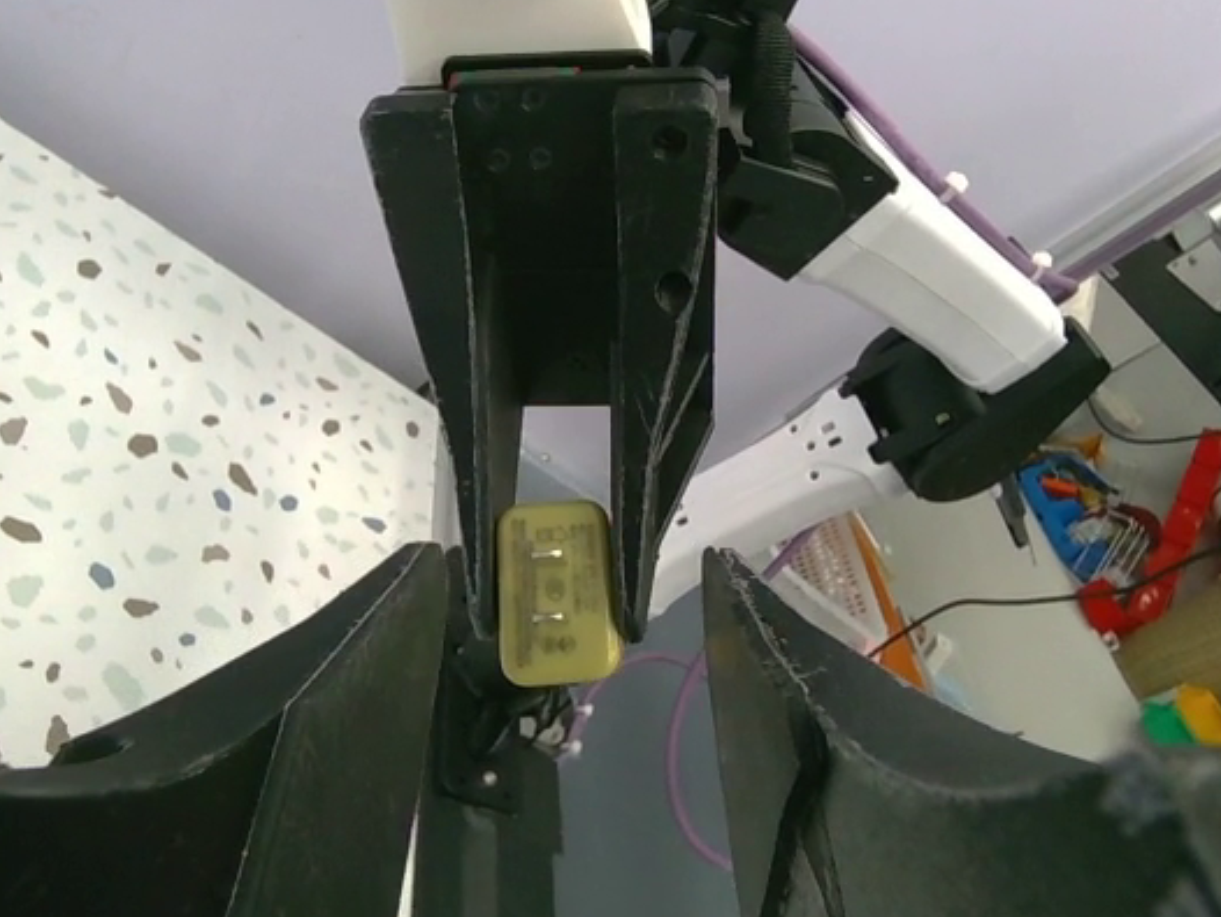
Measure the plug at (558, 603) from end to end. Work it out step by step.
Real span ≈ 4.0 cm
Opposite edges: (553, 505), (563, 686)
Span in the image = √((563 - 553)² + (686 - 505)²) = 181 px
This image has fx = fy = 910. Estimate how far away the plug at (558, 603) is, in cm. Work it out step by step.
Depth = focal length × real span / span in the image = 910 × 4.0 / 181 = 20.1 cm
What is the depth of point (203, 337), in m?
0.645
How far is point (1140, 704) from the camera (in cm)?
216.4
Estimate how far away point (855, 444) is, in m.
0.526
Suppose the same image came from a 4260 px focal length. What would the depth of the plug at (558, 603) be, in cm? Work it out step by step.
Depth = focal length × real span / span in the image = 4260 × 4.0 / 181 = 94.1 cm
